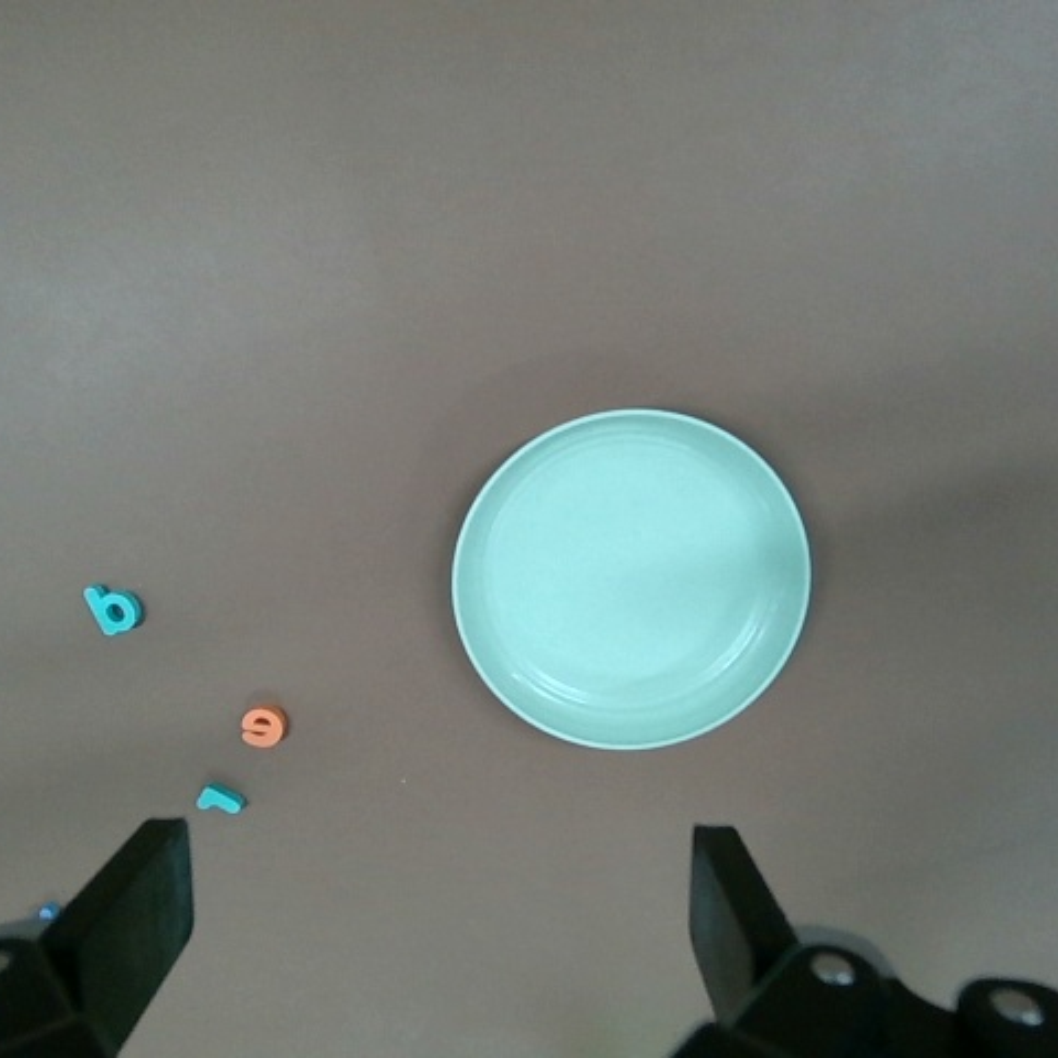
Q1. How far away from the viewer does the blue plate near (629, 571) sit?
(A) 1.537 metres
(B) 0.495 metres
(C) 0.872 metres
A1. B

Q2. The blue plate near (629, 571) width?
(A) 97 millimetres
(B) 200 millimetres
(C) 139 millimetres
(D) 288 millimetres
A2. B

